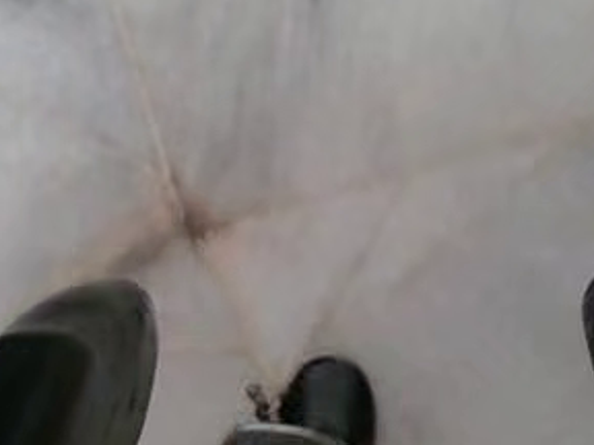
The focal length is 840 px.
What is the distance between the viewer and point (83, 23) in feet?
2.04

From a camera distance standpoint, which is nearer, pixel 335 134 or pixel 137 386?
pixel 137 386

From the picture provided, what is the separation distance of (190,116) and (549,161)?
0.26 meters

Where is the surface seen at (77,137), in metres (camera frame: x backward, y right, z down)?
(-0.625, -0.167, -0.064)

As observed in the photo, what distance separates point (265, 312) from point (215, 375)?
0.201ft

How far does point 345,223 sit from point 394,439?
165mm

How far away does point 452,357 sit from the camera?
61.0 centimetres

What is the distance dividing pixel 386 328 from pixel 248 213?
0.14m

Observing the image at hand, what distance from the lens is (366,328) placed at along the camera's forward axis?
0.61 meters

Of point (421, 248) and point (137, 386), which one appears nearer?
point (137, 386)

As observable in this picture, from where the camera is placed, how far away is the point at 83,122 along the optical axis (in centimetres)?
62.4

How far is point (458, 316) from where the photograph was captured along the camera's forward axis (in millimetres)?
610

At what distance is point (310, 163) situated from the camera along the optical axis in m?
0.62

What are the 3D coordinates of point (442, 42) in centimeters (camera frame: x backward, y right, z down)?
(-61.0, 10.4, -13.0)

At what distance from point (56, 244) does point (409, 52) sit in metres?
0.30

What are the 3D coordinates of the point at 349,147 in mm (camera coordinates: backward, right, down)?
(-615, 38, -55)

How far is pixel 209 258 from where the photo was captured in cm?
63.2

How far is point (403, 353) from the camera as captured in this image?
612 millimetres

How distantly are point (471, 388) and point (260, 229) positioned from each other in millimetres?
195

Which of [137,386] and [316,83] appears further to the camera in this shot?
[316,83]

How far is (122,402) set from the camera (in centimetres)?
8.2
